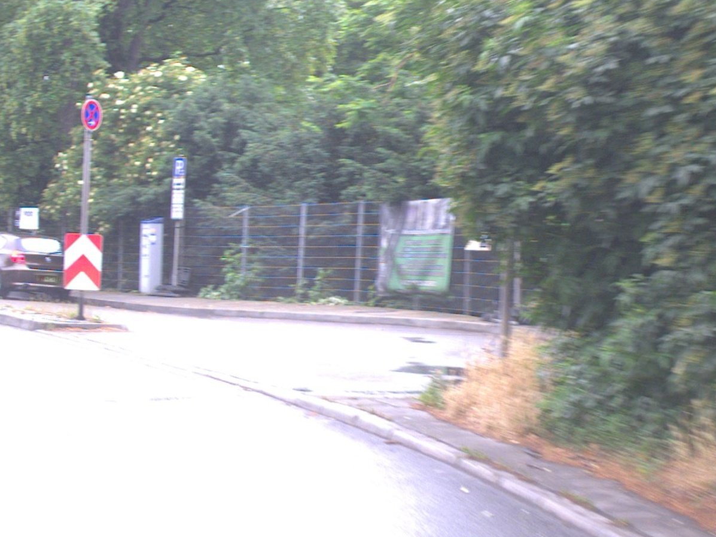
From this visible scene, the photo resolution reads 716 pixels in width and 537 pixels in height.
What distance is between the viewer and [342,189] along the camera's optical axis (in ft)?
133

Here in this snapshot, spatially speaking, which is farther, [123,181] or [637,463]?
[123,181]

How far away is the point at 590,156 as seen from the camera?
42.3 feet

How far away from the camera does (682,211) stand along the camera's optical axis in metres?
11.5

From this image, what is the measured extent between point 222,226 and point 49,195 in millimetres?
8355

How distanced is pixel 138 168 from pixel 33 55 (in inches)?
168

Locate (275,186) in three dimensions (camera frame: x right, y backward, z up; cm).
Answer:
(-176, -4388, 173)

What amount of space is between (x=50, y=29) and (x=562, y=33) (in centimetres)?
3641

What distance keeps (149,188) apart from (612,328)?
3153 cm

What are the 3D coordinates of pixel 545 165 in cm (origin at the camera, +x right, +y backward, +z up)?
(119, -1300, 65)

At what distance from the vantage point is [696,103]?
37.9ft

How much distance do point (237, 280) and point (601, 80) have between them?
33.6m

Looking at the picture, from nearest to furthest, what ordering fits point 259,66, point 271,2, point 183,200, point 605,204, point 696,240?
point 696,240 → point 605,204 → point 183,200 → point 271,2 → point 259,66

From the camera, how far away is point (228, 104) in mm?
45993

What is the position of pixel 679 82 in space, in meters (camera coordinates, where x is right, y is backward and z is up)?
(1.84, -11.67, 1.06)

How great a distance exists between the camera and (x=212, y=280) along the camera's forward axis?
150 feet

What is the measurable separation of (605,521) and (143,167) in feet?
121

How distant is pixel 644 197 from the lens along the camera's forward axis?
11.7 metres

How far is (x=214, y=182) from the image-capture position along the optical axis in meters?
45.5

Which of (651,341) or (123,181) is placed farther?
(123,181)

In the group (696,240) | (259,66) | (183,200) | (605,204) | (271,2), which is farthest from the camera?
(259,66)

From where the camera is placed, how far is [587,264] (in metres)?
13.2

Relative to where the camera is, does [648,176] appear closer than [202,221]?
Yes
